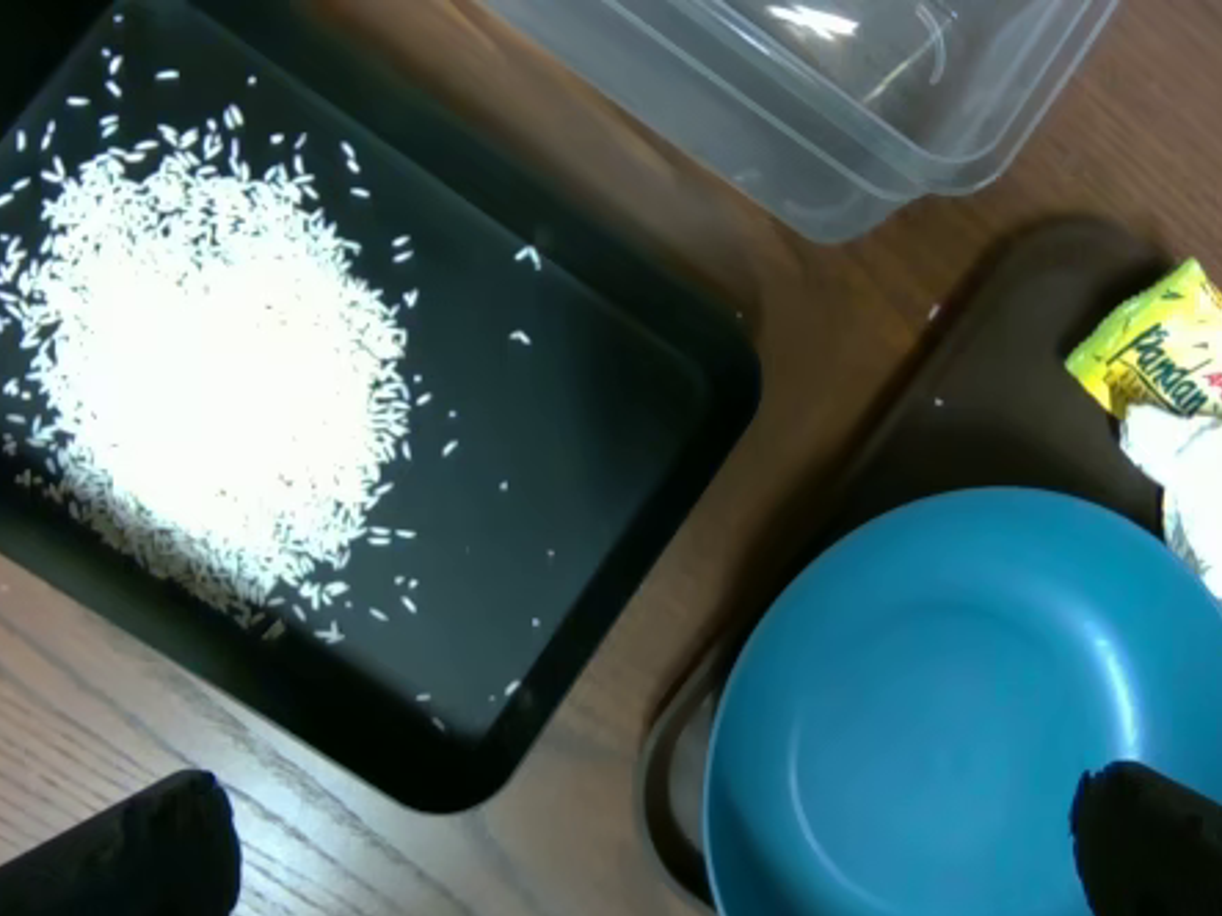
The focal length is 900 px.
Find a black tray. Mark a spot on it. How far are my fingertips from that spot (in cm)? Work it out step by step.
Where the fingertips would meet: pixel (640, 816), depth ≈ 9.5 cm
Black tray: pixel (591, 417), depth ≈ 32.5 cm
Ahead = object depth - fingertip depth = 32.5 - 9.5 = 23.0 cm
Right of the fingertips ≈ -2.0 cm
Down from the fingertips ≈ -6.3 cm
Total distance = sqrt(ahead^2 + right^2 + down^2) = sqrt(23.0^2 + (-2.0)^2 + (-6.3)^2) = 23.9 cm
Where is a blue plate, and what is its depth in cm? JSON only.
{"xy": [994, 649], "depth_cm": 34.0}
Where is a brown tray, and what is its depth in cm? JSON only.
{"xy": [988, 423], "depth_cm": 34.6}
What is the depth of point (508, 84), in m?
0.33
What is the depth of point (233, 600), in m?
0.30
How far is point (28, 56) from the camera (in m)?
0.29
